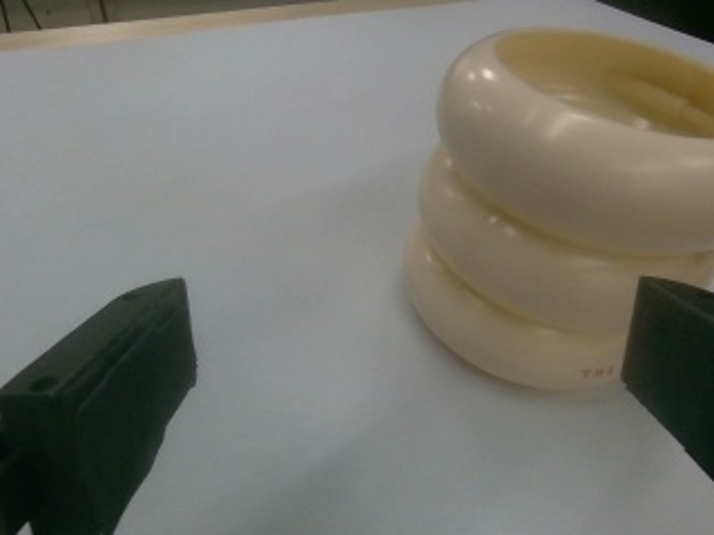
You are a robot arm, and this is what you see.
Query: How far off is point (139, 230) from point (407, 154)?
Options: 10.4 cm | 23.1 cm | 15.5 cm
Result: 15.5 cm
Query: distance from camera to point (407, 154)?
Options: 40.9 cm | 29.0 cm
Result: 29.0 cm
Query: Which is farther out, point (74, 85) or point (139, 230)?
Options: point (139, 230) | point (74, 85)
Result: point (74, 85)
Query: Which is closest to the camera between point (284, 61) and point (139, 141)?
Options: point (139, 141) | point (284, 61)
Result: point (139, 141)
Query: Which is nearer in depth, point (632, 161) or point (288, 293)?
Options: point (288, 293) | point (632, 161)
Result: point (632, 161)
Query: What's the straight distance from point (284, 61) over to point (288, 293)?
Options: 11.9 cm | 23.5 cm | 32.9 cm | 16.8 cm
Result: 23.5 cm
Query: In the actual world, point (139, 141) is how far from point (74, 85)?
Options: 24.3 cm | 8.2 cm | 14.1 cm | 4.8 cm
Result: 8.2 cm
